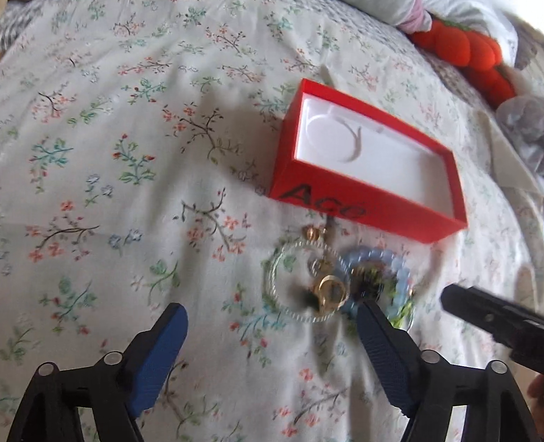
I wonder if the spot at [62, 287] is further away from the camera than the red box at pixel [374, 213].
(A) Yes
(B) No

(B) No

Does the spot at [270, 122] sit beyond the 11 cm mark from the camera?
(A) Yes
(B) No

(A) Yes

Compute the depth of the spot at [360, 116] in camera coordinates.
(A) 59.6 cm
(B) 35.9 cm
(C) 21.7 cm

(C) 21.7 cm

